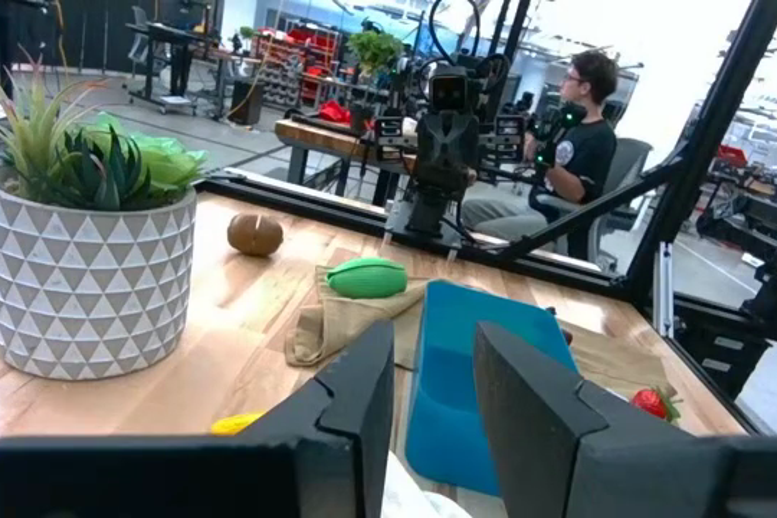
Question: Would you say the brown round toy fruit at (x=253, y=232) is wider than 4.9 inches?
[A] No [B] Yes
Answer: A

